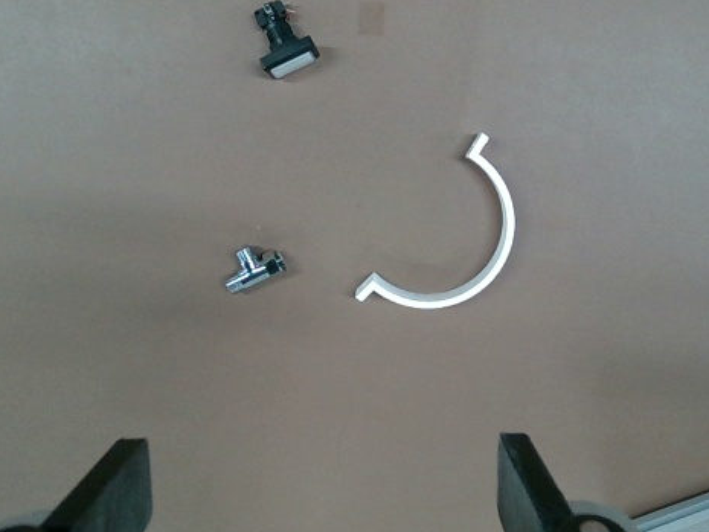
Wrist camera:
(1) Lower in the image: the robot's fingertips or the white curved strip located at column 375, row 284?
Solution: The robot's fingertips
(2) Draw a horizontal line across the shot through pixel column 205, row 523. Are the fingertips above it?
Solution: Yes
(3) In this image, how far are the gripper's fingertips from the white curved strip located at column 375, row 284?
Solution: About 40.6 centimetres
